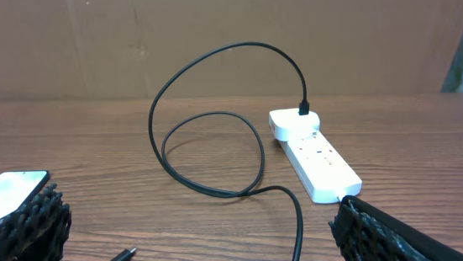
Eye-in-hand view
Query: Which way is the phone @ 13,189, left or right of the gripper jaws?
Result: Going by the photo, left.
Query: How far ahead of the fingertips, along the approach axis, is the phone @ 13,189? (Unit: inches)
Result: 8.4 inches more.
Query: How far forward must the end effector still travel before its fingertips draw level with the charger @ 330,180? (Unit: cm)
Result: Approximately 19.2 centimetres.
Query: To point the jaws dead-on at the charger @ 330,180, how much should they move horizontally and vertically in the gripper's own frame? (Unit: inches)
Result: It's 5.9 inches to the right and 5.7 inches down in the gripper's frame.
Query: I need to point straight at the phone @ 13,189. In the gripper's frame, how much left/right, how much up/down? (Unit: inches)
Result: To center the phone @ 13,189 on the tool axis, the gripper moves 10.3 inches to the left and 7.1 inches down.
